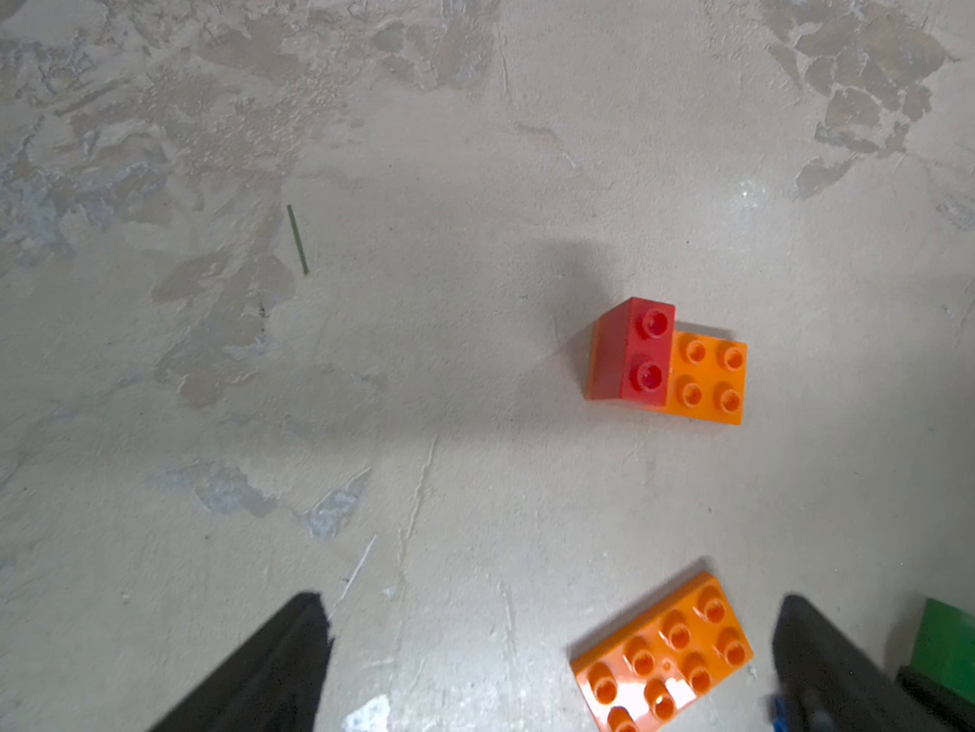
Prompt: Which has more distance from the camera: the orange base brick near (713, 377) or the red brick near (643, 351)?
Response: Probably the orange base brick.

Prompt: What's the real length of the long orange brick near (664, 663), longest dimension? [meters]
Response: I'd say 0.063 m.

Prompt: How far away does the long orange brick near (664, 663) sit from the point where this was shot? [meters]
Response: 0.191 m, roughly.

Prompt: Compute the norm of the vector from the red brick near (643, 351) to the orange base brick near (713, 377). [meters]
Response: Roughly 0.047 m in a straight line.

